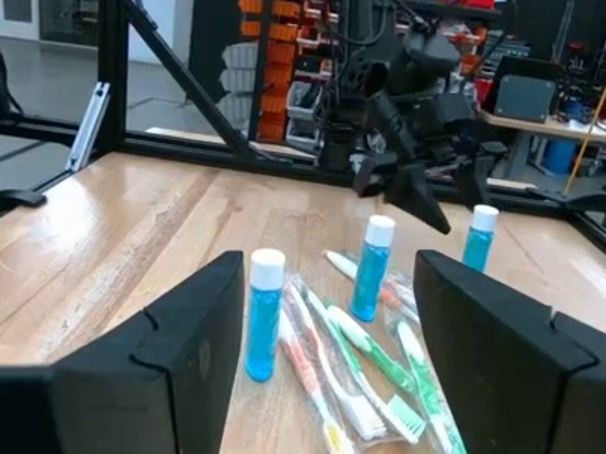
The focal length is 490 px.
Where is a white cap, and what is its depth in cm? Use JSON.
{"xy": [268, 257], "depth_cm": 32.3}
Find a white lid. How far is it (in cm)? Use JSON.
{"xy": [481, 226], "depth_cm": 42.5}
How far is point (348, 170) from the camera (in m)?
0.76
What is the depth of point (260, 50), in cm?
273.1
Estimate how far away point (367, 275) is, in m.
0.40
